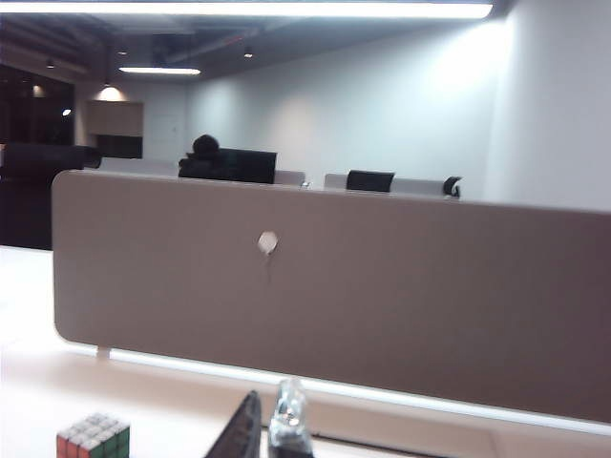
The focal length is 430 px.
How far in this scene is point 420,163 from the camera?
332.6 cm

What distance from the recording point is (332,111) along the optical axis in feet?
12.985

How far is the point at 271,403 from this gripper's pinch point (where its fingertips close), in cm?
65.9

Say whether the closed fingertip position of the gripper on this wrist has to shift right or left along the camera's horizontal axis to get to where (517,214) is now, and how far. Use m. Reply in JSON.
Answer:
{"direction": "right", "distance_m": 0.310}

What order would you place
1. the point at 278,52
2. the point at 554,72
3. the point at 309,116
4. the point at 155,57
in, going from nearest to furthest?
the point at 554,72 < the point at 309,116 < the point at 278,52 < the point at 155,57

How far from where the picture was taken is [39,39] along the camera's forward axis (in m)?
4.886

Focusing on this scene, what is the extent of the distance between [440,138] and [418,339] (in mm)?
2773

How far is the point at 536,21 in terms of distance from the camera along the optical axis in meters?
2.387

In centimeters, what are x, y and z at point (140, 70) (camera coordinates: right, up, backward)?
(-192.7, 178.5, -494.4)

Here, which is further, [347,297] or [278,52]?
[278,52]

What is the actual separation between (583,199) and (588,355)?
126.4 centimetres

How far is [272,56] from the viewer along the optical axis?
4.457 meters

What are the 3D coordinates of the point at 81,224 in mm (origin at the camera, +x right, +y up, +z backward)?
(-411, 5, -782)

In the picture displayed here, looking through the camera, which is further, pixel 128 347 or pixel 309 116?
pixel 309 116

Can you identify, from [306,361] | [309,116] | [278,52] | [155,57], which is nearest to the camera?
[306,361]

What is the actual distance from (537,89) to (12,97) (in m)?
5.101

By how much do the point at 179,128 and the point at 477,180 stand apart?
134.25 inches

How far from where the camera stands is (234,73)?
4.765 metres

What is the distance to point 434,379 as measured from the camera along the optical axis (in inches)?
27.45

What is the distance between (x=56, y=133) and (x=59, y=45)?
99.7cm

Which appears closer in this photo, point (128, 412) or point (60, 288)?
point (128, 412)

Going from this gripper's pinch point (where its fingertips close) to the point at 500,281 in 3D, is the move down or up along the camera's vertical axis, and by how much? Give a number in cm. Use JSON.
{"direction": "down", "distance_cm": 4.4}

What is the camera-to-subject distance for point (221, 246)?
73.7 cm

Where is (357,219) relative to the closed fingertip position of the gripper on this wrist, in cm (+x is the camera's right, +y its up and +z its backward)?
(8.2, 4.9, -58.8)

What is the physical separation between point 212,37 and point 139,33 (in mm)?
896

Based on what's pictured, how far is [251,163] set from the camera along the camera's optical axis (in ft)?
11.098

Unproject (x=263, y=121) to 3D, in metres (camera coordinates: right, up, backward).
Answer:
(-0.488, 1.101, -4.509)
